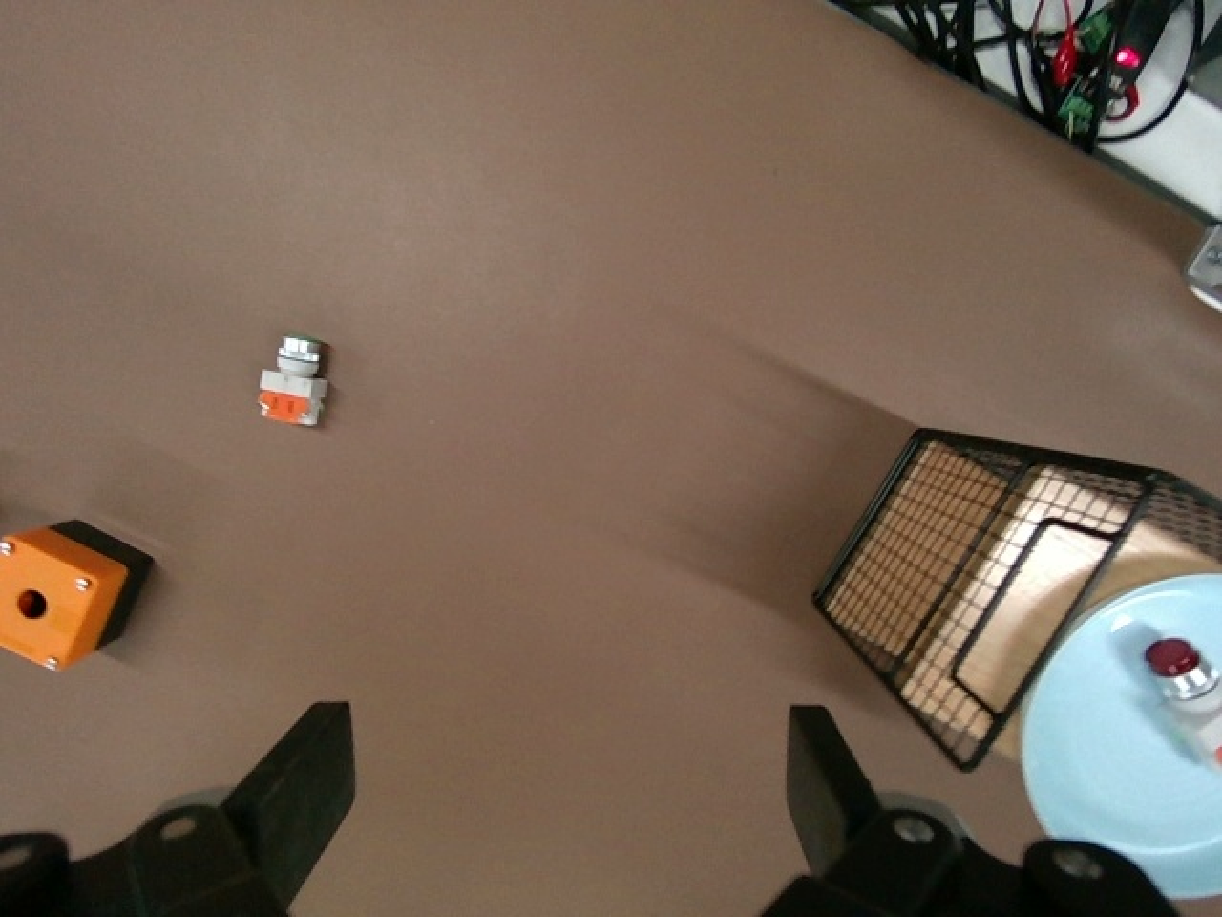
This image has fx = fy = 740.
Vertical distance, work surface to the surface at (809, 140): 0.0 centimeters
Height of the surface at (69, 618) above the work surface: 6.1 centimeters
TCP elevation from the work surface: 40.3 centimeters
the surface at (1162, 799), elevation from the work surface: 16.5 centimeters
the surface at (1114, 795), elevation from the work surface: 16.5 centimeters
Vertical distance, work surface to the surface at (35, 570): 6.0 centimeters
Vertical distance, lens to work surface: 55.8 centimeters
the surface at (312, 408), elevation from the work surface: 1.8 centimeters
